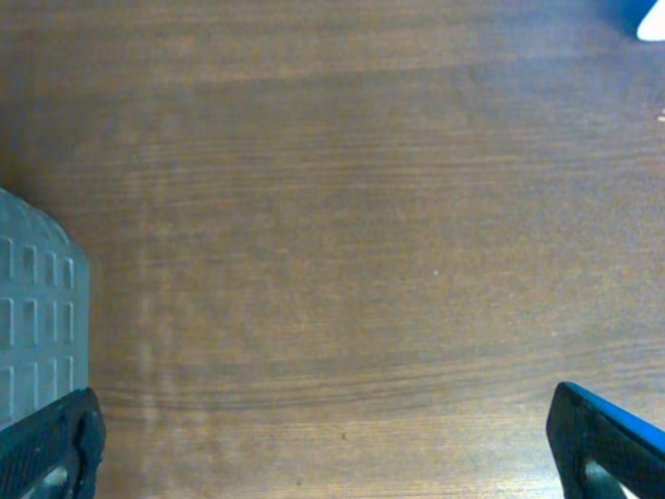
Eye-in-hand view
Question: How far back from the lens is pixel (520, 121)?
(1) 3.9 in
(2) 7.6 in
(3) 2.0 in
(4) 14.8 in
Answer: (4) 14.8 in

Question: Give me the range from the camera to pixel (377, 129).
(1) 21.6 in
(2) 14.9 in
Answer: (2) 14.9 in

Question: What distance is pixel (377, 224) from the camera at?
(1) 14.3 in
(2) 10.0 in
(3) 20.6 in
Answer: (1) 14.3 in

Question: Estimate depth: pixel (417, 393).
(1) 22.0 in
(2) 36.1 in
(3) 8.2 in
(4) 13.5 in
Answer: (4) 13.5 in

